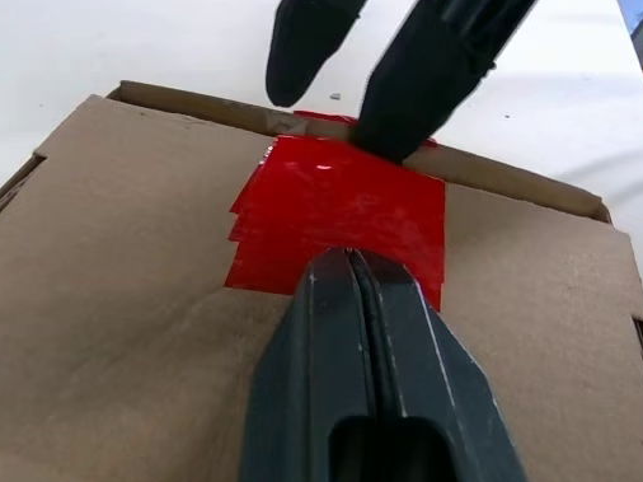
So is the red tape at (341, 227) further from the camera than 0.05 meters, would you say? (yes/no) yes
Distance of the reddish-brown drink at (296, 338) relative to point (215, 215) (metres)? no reddish-brown drink in this image
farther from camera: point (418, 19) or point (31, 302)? point (418, 19)
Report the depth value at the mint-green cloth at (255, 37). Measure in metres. mint-green cloth not found
